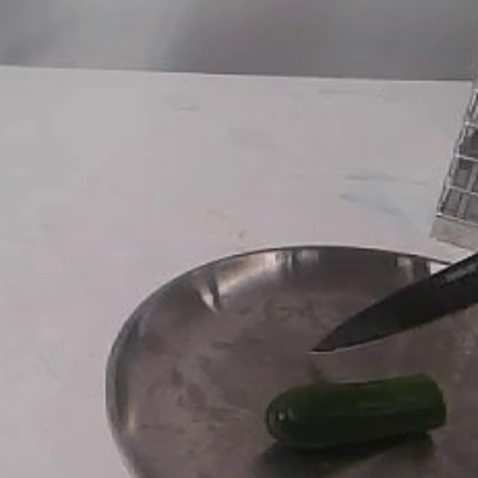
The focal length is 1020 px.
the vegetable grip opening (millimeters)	24
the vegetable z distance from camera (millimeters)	393
